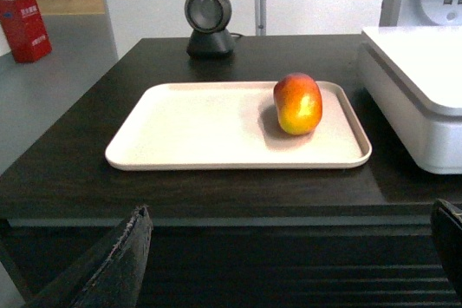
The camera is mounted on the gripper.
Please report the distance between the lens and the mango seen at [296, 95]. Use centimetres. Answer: 42 cm
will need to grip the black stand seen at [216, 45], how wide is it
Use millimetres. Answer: 47 mm
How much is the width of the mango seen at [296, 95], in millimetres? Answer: 57 mm
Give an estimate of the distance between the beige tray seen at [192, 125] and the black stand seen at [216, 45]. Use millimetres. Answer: 282 mm
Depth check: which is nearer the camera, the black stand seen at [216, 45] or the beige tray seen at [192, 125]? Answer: the beige tray
